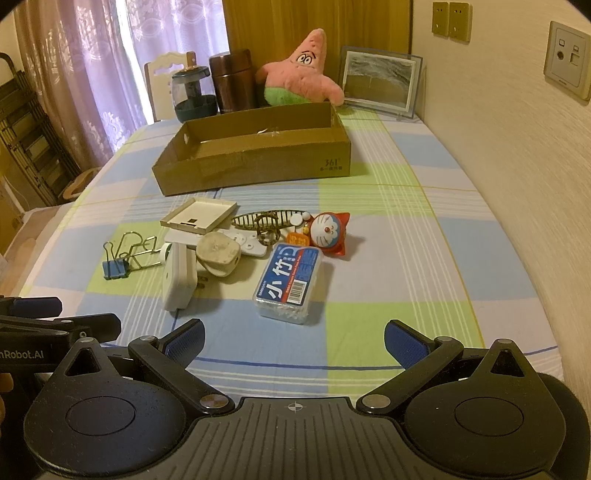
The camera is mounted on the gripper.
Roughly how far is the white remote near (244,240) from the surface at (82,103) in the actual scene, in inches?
78.6 in.
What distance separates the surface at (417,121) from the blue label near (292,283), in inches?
23.0 in.
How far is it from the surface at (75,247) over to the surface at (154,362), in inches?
19.0 in.
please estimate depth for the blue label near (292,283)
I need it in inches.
10.9 in.
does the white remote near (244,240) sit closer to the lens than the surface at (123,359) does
No.
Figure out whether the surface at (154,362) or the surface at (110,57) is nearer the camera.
The surface at (154,362).
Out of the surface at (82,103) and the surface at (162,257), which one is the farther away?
The surface at (82,103).
